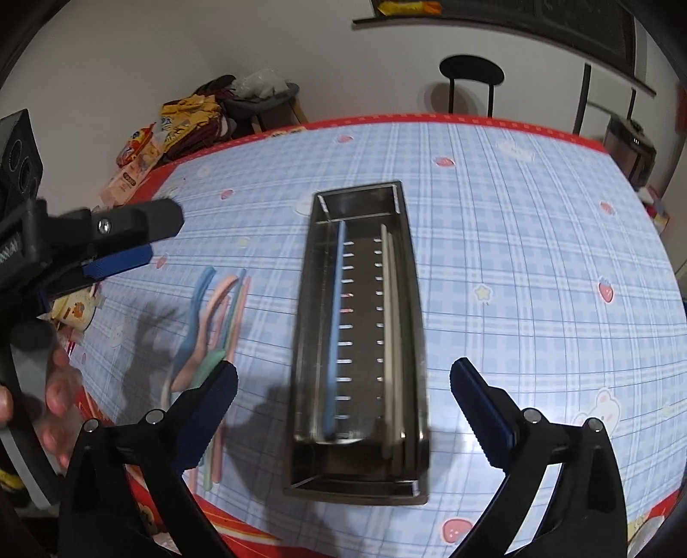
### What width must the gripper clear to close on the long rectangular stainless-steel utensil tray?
About 96mm across.

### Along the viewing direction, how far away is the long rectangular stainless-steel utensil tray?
Its depth is about 187mm.

